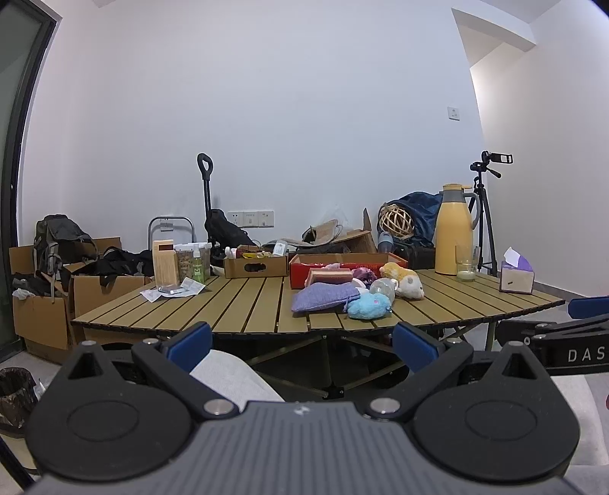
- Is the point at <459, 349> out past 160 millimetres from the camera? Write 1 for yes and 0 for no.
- 0
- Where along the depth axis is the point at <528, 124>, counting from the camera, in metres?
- 1.874 metres
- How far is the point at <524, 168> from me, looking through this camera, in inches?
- 80.2 inches
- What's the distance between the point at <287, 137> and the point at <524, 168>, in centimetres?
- 229.4 centimetres
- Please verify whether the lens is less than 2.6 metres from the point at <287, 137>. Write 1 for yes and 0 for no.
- 1
